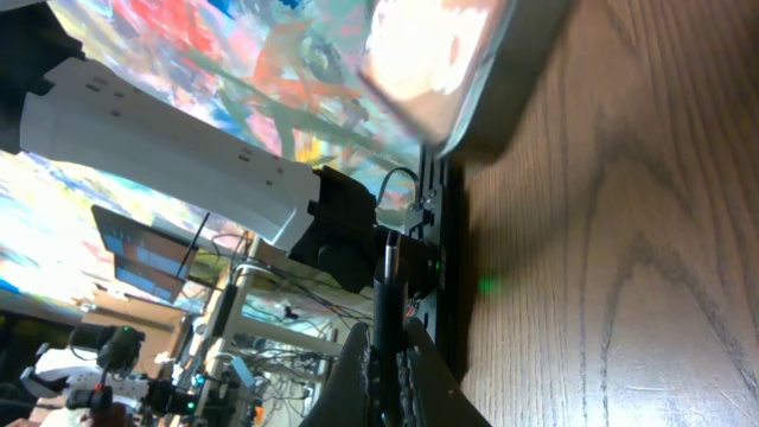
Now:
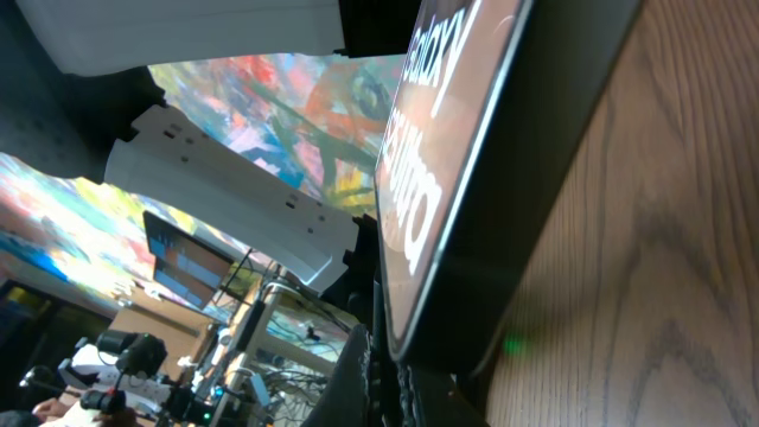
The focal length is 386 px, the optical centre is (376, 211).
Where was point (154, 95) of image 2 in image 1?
[69, 47]
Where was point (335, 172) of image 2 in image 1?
[293, 144]
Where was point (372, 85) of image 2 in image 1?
[322, 46]
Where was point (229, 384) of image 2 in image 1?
[210, 371]
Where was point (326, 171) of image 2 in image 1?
[284, 143]
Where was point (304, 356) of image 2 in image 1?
[284, 334]
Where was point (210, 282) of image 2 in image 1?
[176, 273]
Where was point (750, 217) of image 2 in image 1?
[706, 119]
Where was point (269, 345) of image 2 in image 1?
[247, 328]
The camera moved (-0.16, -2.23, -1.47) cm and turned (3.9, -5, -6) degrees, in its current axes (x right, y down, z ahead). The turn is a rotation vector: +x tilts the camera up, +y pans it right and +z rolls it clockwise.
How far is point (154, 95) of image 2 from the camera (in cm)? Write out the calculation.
In image 1: (69, 47)
Lens distortion: small
Corrected for the turn = (69, 47) rotated by (-3.9, 5, 6) degrees = (143, 59)
Shift in y = 59 - 95 = -36 px
Pixels from centre = 59 - 211 = -152 px
Depth = (focal length * move down - pixels from centre * move ahead) / shift = (386 * (-2.23) - (-152) * (-1.47)) / (-36) = (-860.78 - 223.44) / (-36) = -1084.22 / (-36) = 30.1 cm
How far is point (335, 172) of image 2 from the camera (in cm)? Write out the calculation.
In image 1: (293, 144)
Lens distortion: small
Corrected for the turn = (293, 144) rotated by (-3.9, 5, 6) degrees = (334, 165)
Shift in y = 165 - 172 = -7 px, too small to triangulate
Depth by eye: about 122.9 cm
